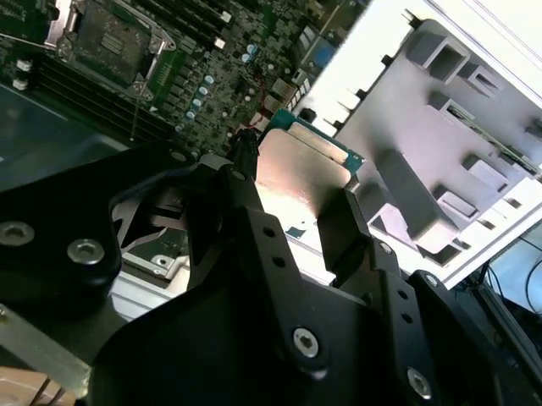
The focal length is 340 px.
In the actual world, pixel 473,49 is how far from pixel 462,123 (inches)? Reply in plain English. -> The Euclidean distance from pixel 473,49 to pixel 462,123 measures 2.9 inches.
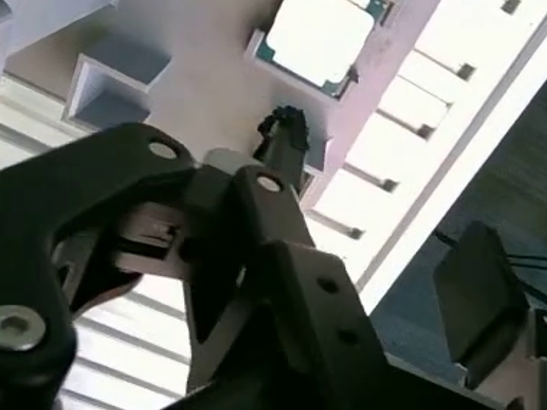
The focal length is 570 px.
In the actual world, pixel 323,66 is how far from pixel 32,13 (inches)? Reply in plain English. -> The Euclidean distance from pixel 323,66 to pixel 32,13 measures 5.2 inches.
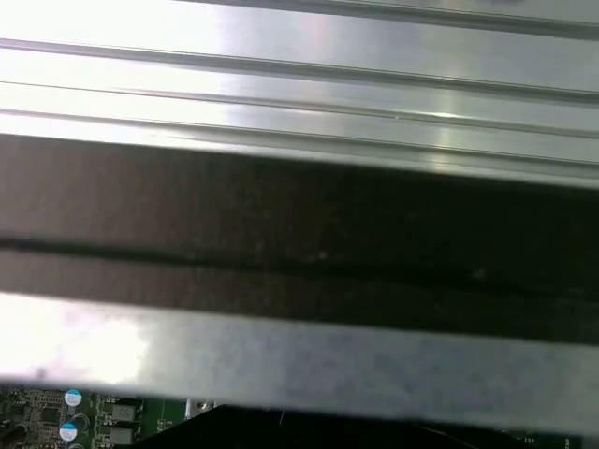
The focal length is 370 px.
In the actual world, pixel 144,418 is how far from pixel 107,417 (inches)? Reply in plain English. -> The Euclidean distance from pixel 144,418 to pixel 107,417 measures 0.7 inches.
